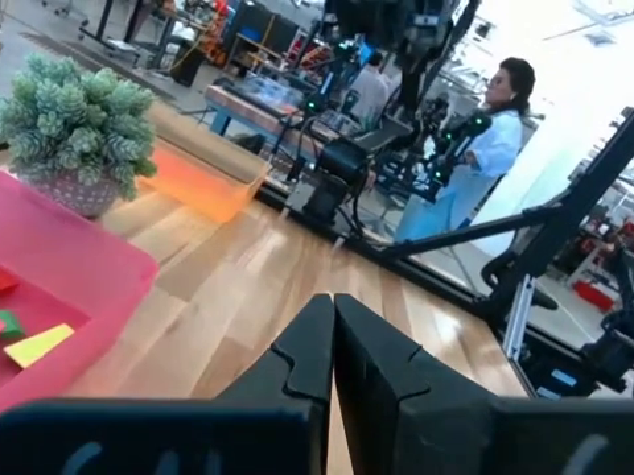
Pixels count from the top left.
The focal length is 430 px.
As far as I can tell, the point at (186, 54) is 515 cm from the camera.
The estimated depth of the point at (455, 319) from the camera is 72 cm.
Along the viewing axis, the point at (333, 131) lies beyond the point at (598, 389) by 121 cm.
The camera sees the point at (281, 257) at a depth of 60 cm.
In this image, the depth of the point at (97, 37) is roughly 552 cm.
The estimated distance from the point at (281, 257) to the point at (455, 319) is 32 cm.
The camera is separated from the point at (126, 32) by 547 cm.
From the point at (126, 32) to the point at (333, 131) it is 483 cm.
